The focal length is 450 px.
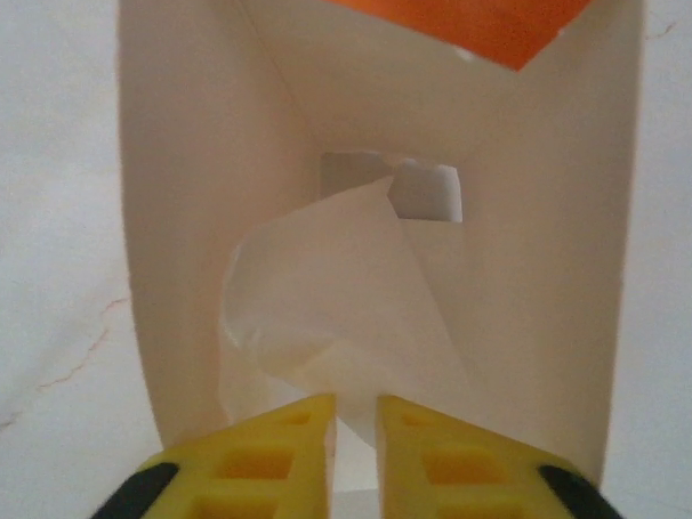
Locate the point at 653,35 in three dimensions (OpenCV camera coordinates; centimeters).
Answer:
(13.0, -9.4, 18.5)

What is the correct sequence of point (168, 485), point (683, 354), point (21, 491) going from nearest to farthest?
point (168, 485) → point (21, 491) → point (683, 354)

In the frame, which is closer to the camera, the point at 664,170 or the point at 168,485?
the point at 168,485

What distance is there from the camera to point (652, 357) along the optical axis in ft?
0.60

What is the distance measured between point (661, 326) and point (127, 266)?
0.702ft

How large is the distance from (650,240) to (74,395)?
0.768 ft

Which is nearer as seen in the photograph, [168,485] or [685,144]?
[168,485]

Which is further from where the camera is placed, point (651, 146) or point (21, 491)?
point (651, 146)

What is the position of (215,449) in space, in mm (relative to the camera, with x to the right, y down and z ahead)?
(-20, 29, 68)

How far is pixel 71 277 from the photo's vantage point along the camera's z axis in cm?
16.6

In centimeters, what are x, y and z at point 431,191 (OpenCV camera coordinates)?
(3.2, -2.5, 16.7)

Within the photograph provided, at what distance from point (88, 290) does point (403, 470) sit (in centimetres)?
14.7

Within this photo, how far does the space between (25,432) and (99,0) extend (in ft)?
0.54

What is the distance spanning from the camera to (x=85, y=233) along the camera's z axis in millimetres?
167

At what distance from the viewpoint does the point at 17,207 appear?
6.49 inches

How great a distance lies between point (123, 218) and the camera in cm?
16.6

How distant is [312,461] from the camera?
2.56 inches

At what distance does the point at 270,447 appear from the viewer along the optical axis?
0.233 feet

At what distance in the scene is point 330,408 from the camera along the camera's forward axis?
0.08m

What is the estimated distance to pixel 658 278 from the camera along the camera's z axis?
7.21 inches

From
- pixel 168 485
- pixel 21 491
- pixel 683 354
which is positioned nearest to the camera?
pixel 168 485

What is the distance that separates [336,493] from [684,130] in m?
0.21

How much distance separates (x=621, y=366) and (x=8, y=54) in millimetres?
267
